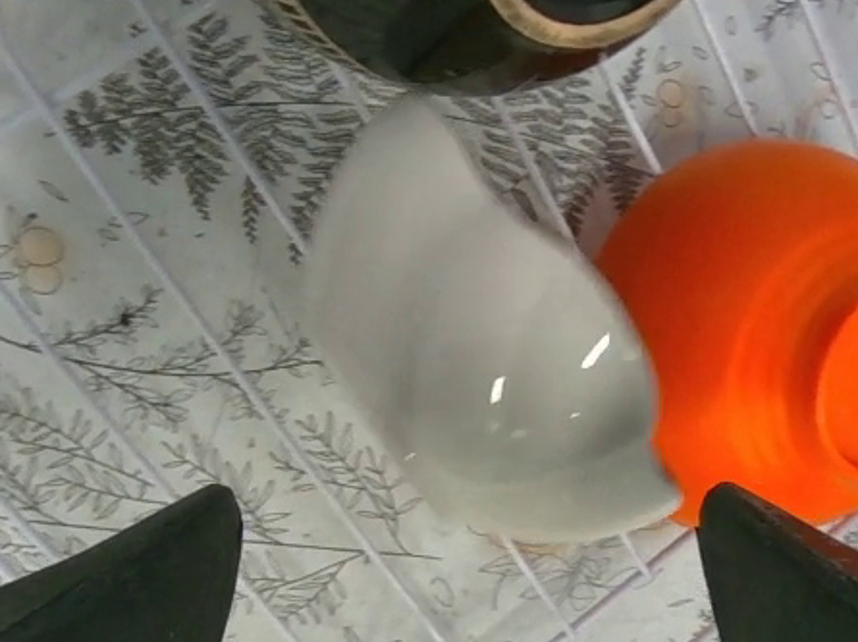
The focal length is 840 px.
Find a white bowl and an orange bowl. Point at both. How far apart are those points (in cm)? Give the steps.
White bowl: pixel (467, 322), depth ≈ 16.9 cm
Orange bowl: pixel (774, 257), depth ≈ 19.1 cm
Difference across the image ≈ 7.2 cm
Depth difference = 19.1 - 16.9 = 2.2 cm
Distance = √(difference across the image² + depth difference²) = √(7.2² + 2.2²) = 7.5 cm
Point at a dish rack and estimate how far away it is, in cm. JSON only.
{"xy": [791, 54], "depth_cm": 25.4}
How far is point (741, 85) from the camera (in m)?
0.251
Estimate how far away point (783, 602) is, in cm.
11.0
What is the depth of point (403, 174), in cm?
16.6
